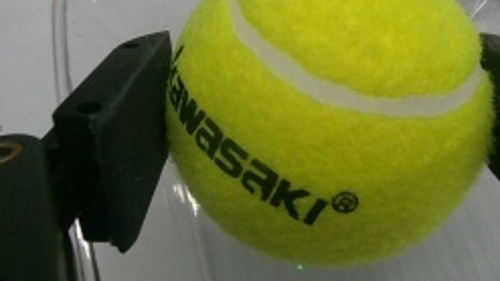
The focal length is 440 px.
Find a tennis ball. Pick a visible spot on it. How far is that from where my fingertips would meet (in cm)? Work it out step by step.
Where the fingertips would meet: pixel (313, 82), depth ≈ 10.8 cm
Tennis ball: pixel (330, 94), depth ≈ 7.9 cm
Ahead = object depth - fingertip depth = 7.9 - 10.8 = -2.9 cm
Right of the fingertips ≈ 0.2 cm
Down from the fingertips ≈ 0.3 cm
Distance = sqrt(ahead^2 + right^2 + down^2) = sqrt((-2.9)^2 + 0.2^2 + 0.3^2) = 2.9 cm
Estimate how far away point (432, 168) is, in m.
0.082
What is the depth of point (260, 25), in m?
0.084
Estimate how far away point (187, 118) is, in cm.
9.1
